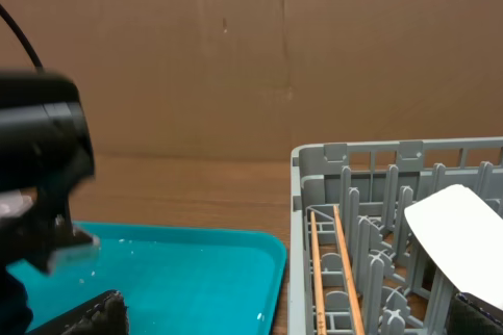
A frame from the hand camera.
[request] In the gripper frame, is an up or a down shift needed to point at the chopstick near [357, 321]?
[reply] down
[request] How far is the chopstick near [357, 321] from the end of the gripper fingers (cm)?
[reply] 18.9 cm
